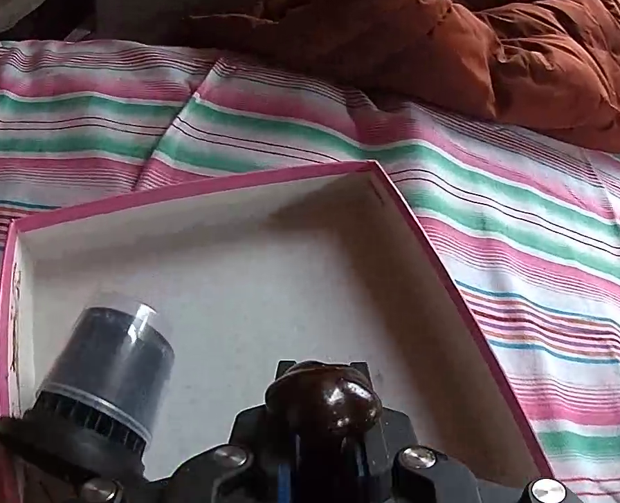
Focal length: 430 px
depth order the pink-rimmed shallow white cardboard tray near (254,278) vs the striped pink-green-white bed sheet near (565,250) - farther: the striped pink-green-white bed sheet
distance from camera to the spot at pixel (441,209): 10 in
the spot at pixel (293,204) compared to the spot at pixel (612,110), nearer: the spot at pixel (293,204)
